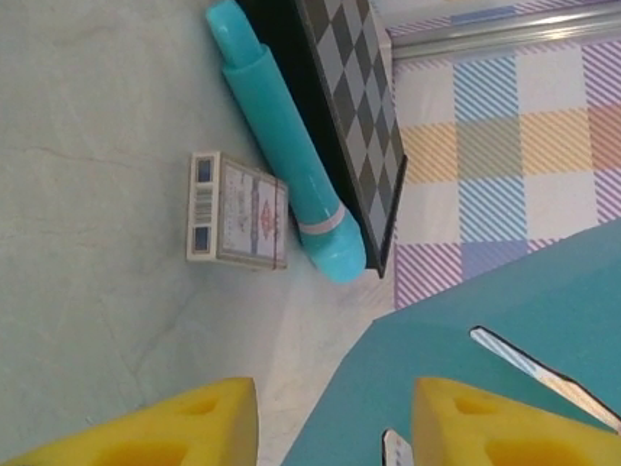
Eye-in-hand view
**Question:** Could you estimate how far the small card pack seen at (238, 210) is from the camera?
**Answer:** Roughly 32.2 centimetres.

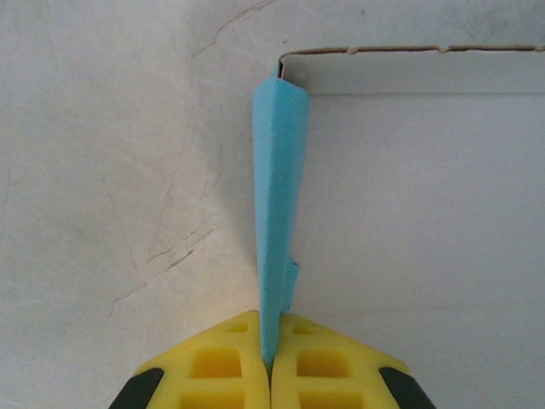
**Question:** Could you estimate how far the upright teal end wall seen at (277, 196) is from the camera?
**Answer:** Roughly 5.7 centimetres.

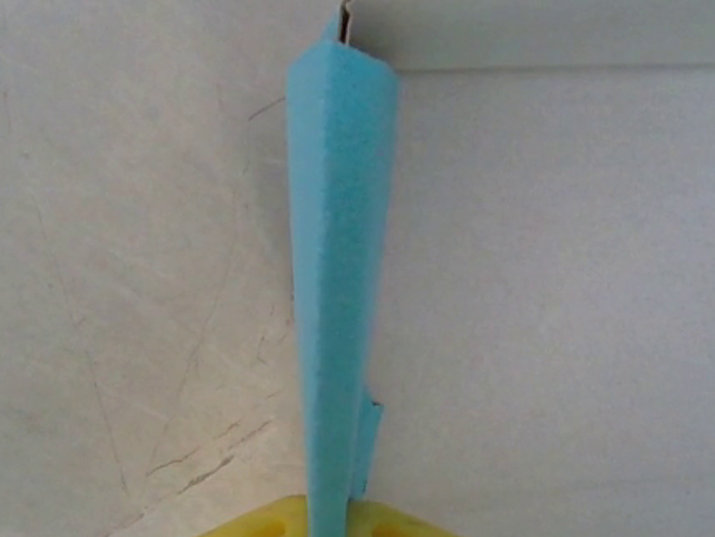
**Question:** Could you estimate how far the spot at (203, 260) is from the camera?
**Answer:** Roughly 9.4 centimetres.

